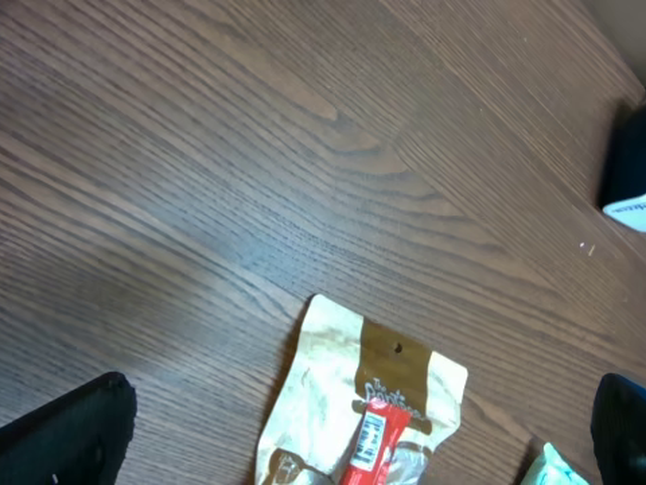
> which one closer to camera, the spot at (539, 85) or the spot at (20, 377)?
the spot at (20, 377)
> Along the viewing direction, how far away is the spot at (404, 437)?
~11.1 inches
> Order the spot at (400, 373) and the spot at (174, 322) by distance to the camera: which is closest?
the spot at (174, 322)
